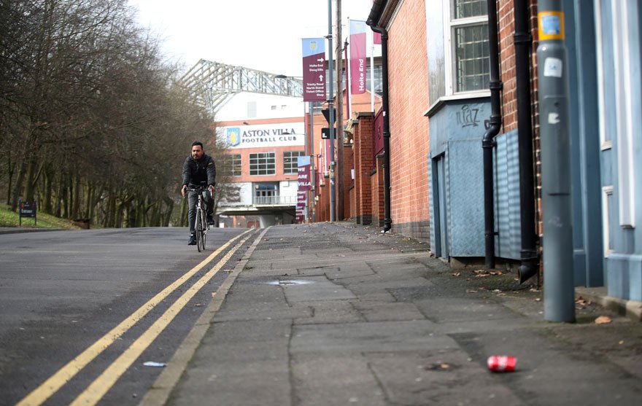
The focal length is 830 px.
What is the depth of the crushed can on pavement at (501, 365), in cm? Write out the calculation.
Edge pixels: (486, 363), (516, 363)
Physical size ≈ 15.8 cm
Size in the image = 516 − 486 = 30 px
Distance = focal length × physical size ÷ size in the image = 830 × 15.8 ÷ 30 = 437.1 cm
